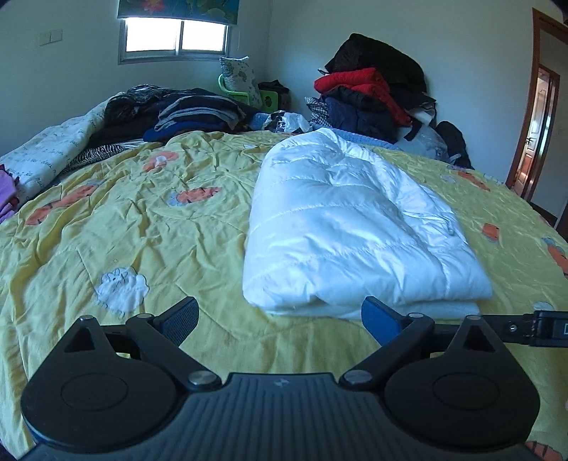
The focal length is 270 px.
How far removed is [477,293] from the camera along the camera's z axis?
0.210 m

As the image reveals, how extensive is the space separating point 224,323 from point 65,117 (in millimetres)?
2044

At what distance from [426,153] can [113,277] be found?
74.05 inches

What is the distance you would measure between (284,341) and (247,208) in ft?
0.791

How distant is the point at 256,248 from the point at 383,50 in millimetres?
1850

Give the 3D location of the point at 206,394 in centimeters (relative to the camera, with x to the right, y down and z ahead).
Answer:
(-1.7, 3.7, 5.2)

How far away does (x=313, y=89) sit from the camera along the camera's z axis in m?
2.338

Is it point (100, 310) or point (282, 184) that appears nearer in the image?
point (100, 310)

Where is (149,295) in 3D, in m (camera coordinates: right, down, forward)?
(-0.137, 0.063, 0.255)

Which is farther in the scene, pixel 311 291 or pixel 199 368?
pixel 311 291

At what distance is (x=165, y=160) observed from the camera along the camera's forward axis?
1.822ft

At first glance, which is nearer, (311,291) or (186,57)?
(311,291)

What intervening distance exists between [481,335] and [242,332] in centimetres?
20.4

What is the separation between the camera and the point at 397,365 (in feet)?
0.214

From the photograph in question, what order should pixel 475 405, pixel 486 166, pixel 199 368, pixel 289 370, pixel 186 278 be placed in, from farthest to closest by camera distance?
1. pixel 486 166
2. pixel 186 278
3. pixel 289 370
4. pixel 199 368
5. pixel 475 405

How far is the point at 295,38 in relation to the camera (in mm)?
2192

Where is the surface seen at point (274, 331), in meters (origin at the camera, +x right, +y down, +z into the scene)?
(-0.005, 0.090, 0.239)

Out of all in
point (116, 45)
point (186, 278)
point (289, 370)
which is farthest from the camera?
point (116, 45)

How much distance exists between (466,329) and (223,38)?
281.0cm

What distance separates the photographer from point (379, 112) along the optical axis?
57.80 inches

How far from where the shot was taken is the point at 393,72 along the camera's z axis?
1404 millimetres

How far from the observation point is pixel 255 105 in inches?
81.69

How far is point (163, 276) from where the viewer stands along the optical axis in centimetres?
28.0
